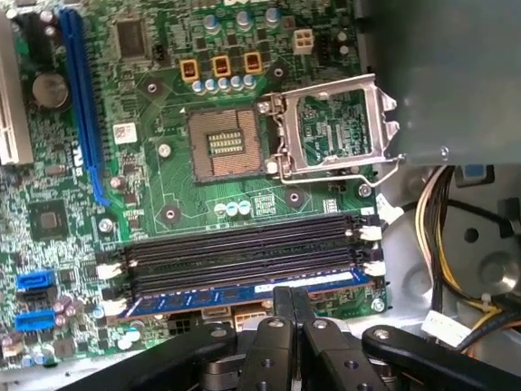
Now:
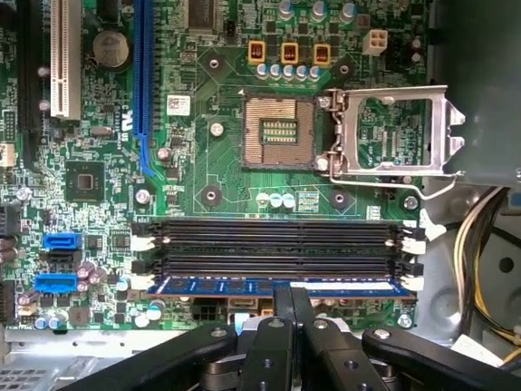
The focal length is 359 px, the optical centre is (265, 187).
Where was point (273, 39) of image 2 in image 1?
[205, 55]
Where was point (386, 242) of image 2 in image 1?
[346, 233]
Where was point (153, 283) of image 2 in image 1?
[125, 307]
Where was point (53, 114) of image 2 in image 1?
[3, 162]
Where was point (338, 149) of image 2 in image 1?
[283, 150]
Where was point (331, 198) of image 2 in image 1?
[286, 198]
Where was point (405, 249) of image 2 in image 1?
[363, 236]
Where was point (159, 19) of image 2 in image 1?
[92, 54]
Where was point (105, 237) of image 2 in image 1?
[76, 269]
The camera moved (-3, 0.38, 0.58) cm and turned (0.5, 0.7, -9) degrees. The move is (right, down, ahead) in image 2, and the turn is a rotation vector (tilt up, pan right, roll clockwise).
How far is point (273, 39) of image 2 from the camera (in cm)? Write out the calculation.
Same point in image 1: (205, 55)
Lens distortion: small
With the camera's turn undone = (205, 55) rotated by (-0.5, -0.7, 9) degrees = (222, 50)
Disparity in x = 222 - 273 = -51 px
Pixels from centre = 222 - 265 = -43 px
Depth = (focal length * move right - pixels from centre * move ahead) / disparity = (359 * (-3) - (-43) * 0.58) / (-51) = (-1077 - (-24.94)) / (-51) = -1052.06 / (-51) = 20.6 cm
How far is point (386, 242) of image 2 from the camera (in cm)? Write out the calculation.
Same point in image 1: (346, 233)
Lens distortion: small
With the camera's turn undone = (346, 233) rotated by (-0.5, -0.7, 9) degrees = (333, 248)
Disparity in x = 333 - 386 = -53 px
Pixels from centre = 333 - 265 = 68 px
Depth = (focal length * move right - pixels from centre * move ahead) / disparity = (359 * (-3) - 68 * 0.58) / (-53) = (-1077 - 39.44) / (-53) = -1116.44 / (-53) = 21.1 cm
